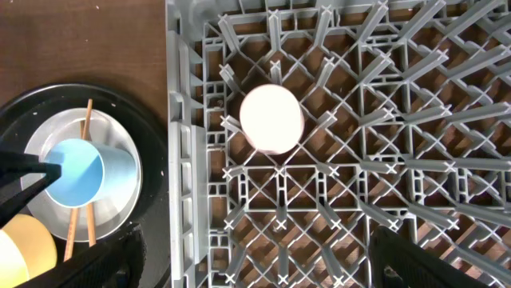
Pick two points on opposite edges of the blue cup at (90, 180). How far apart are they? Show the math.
True size ≈ 6.7 cm
Opposite edges: (89, 141), (92, 202)
Size in pixels = sqrt((92 - 89)^2 + (202 - 141)^2) = 61 px
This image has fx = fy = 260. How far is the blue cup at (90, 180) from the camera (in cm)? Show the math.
Distance = focal length * true size / size in pixels = 260 * 6.7 / 61 = 28.6 cm
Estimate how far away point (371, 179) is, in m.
0.32
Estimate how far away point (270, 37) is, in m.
0.31
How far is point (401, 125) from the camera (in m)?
0.32
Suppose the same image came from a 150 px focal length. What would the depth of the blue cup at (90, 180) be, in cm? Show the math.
Distance = focal length * true size / size in pixels = 150 * 6.7 / 61 = 16.5 cm
